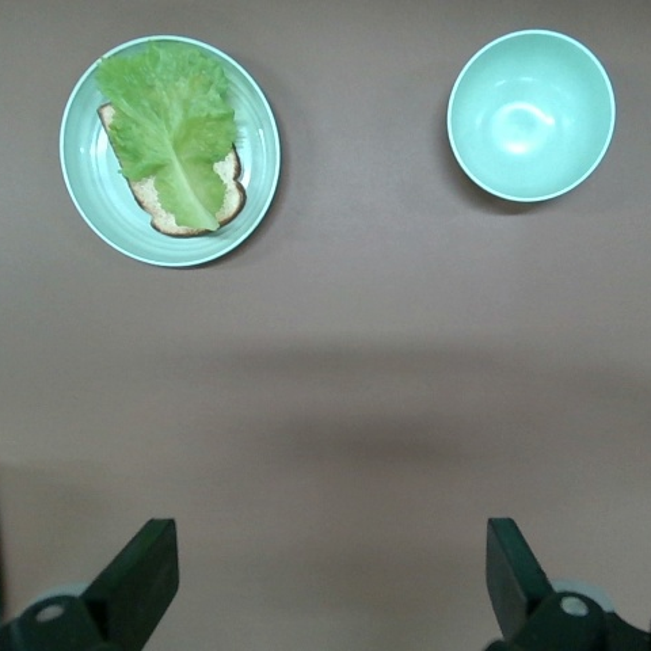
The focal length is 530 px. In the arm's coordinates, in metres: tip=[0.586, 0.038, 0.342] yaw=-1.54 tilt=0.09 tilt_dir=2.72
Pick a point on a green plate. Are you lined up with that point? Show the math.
Green plate: pixel (101, 195)
Going straight down, the gripper lands at: (370, 334)
Gap right in the image ≈ -0.247 m
Gap up in the image ≈ 0.136 m
Image right, in the arm's axes = (cos(yaw), sin(yaw)) = (cos(-1.54), sin(-1.54)) = (0.031, -1.000)
Image up, in the arm's axes = (-sin(yaw), cos(yaw)) = (1.000, 0.031)
Move = gap right × image right + gap up × image up = -0.247 × (0.031, -1.000) + 0.136 × (1.000, 0.031) = (0.128, 0.251) m
Goal = tip + move = (0.586, 0.038) + (0.128, 0.251) = (0.714, 0.289) m
Length of the move = √(0.128² + 0.251²) = 0.282 m
Lined up (within 0.02 m)? 0.282 ≥ 0.02, so no
